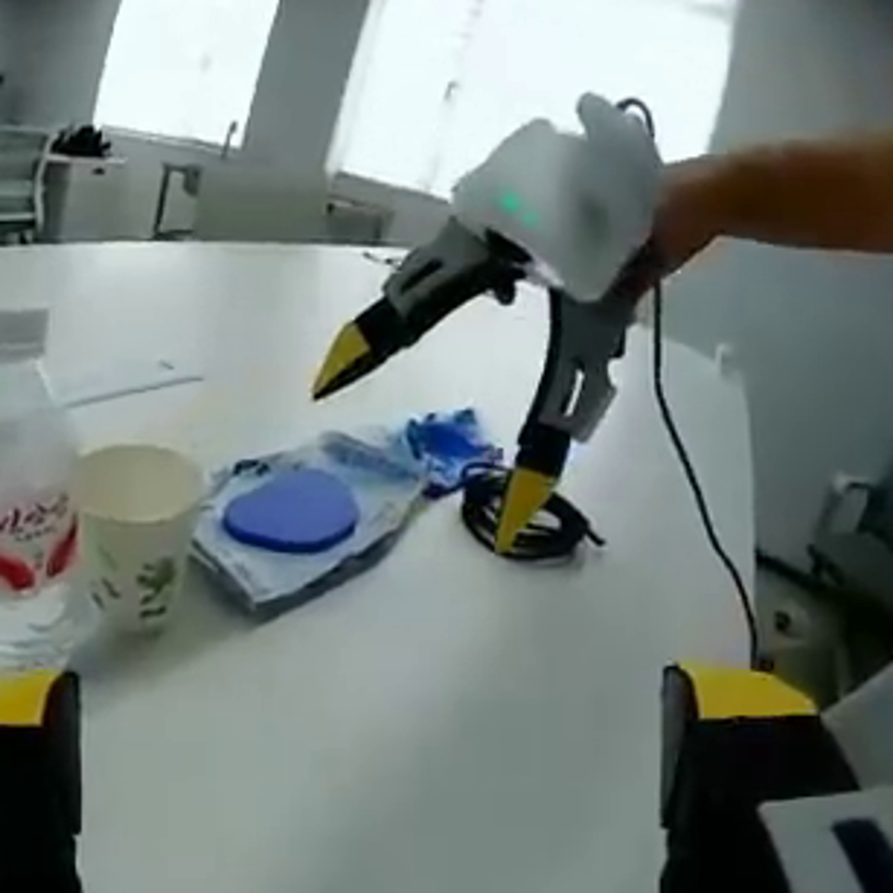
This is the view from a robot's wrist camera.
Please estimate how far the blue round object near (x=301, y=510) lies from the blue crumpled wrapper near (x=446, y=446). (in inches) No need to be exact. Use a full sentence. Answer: A string stretched from the blue round object near (x=301, y=510) to the blue crumpled wrapper near (x=446, y=446) would measure 8 inches.
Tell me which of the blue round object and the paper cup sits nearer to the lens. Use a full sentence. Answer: Between the paper cup and the blue round object, the nearer to the camera turns out to be the paper cup.
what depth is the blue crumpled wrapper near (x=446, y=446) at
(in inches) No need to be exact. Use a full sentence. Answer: The depth at the blue crumpled wrapper near (x=446, y=446) is 23 inches.
